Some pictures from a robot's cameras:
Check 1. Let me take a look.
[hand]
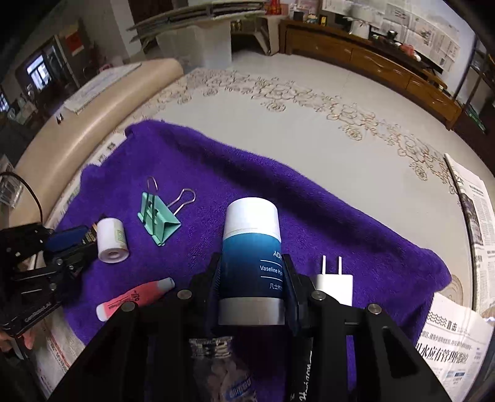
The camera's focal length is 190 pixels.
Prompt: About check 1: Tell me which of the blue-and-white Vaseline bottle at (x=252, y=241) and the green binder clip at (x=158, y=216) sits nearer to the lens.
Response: the blue-and-white Vaseline bottle

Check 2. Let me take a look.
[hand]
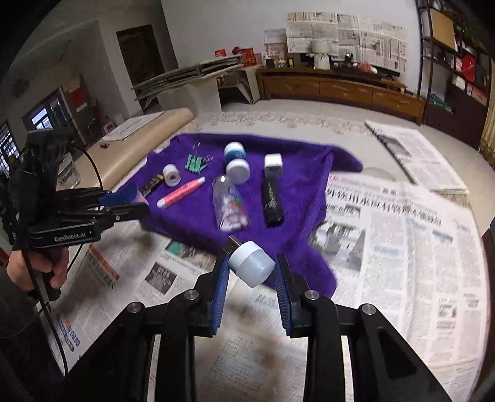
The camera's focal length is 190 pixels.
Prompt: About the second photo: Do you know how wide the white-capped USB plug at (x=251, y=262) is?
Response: ~2.3 centimeters

